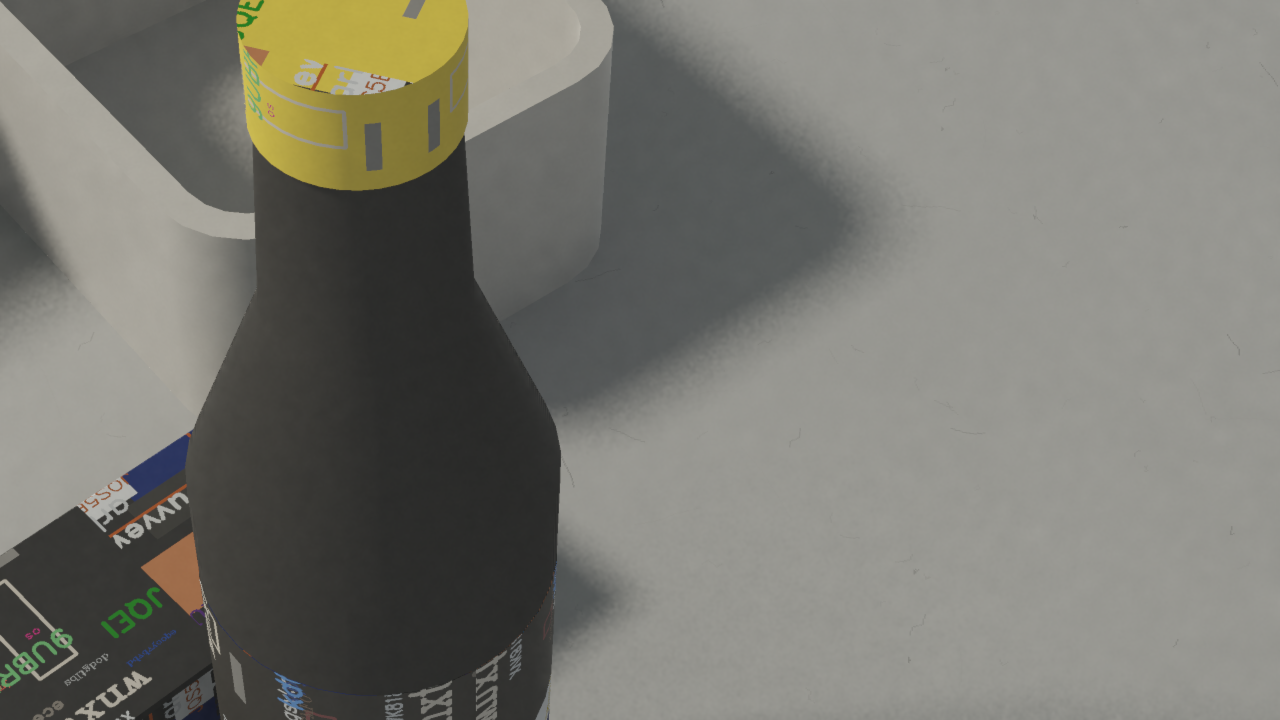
Q1. hey which is further back, the spot at (388, 395) or the spot at (200, 402)
A1. the spot at (200, 402)

Q2. How far away from the viewer does the spot at (9, 528) sit?
A2. 52.6 centimeters

Q3. How far does the spot at (1272, 675) lie from the point of view of this shot?
A3. 51.9 centimeters

Q4. More than 40 centimeters between the camera and the spot at (514, 73)? Reply YES or NO.
A4. YES

Q5. Depth estimate for the spot at (245, 182), please.
A5. 59.8 centimeters

